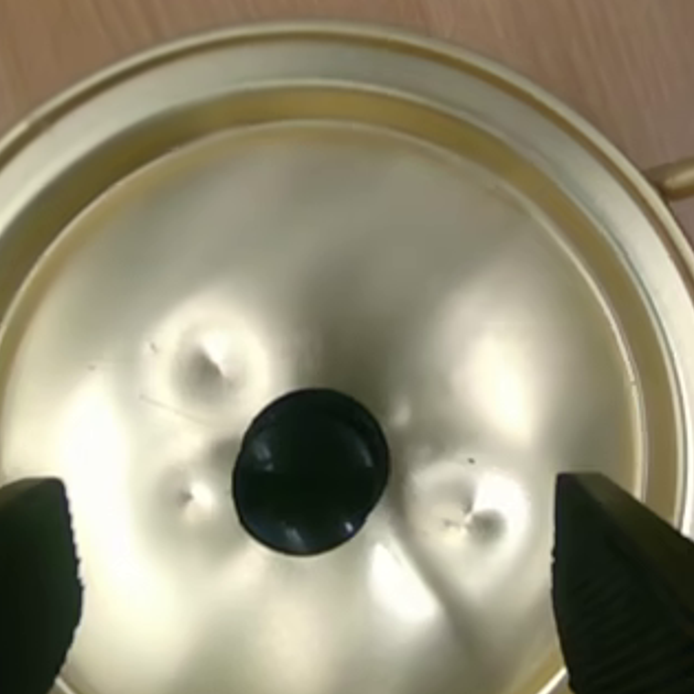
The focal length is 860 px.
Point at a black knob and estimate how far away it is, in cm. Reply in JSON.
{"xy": [313, 454], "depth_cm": 15.4}
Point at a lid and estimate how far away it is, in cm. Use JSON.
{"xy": [305, 289], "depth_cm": 17.7}
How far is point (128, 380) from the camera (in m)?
0.176
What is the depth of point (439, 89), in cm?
17.4
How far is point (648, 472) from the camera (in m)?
0.174
